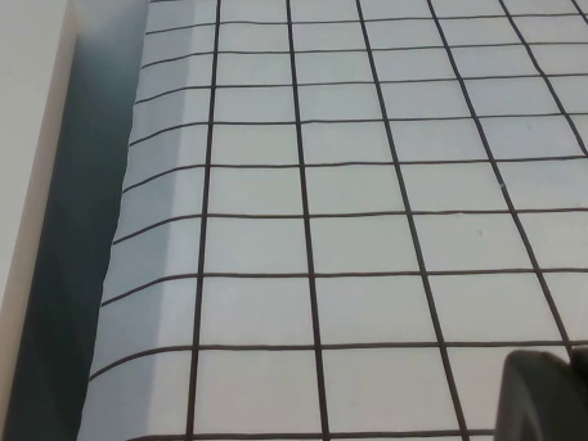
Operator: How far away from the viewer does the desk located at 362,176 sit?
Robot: About 41.7 centimetres.
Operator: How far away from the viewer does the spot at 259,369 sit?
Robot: About 31.7 centimetres.
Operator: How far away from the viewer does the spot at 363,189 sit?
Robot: About 40.8 centimetres.
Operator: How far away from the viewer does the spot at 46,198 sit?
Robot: About 42.5 centimetres.
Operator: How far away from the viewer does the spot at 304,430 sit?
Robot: About 29.4 centimetres.
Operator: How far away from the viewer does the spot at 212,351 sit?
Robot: About 32.4 centimetres.
